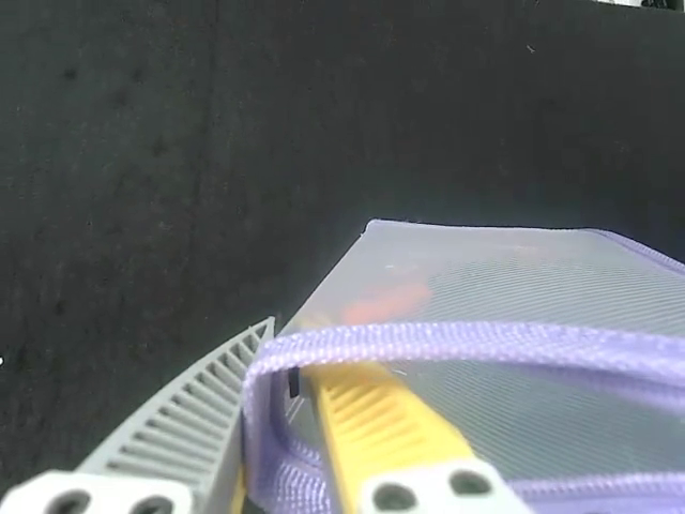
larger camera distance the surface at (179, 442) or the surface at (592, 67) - The surface at (592, 67).
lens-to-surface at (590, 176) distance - 0.305 m.
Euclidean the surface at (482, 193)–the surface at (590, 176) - 0.069 m.
